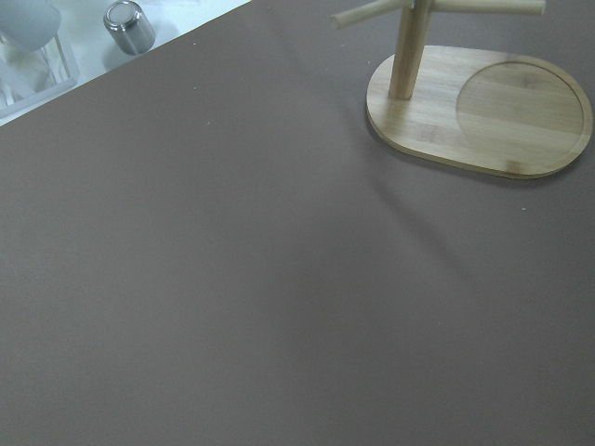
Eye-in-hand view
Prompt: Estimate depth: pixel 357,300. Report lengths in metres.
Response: 0.389 metres or so.

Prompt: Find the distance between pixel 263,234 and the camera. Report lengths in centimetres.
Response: I'd estimate 41.8 centimetres.

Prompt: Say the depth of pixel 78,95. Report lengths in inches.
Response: It's 19.5 inches away.

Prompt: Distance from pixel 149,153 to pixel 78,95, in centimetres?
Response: That's roughly 12.5 centimetres.

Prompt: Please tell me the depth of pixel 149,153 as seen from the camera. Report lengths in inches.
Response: Depth: 18.1 inches.

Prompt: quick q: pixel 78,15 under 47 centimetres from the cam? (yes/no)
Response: No.

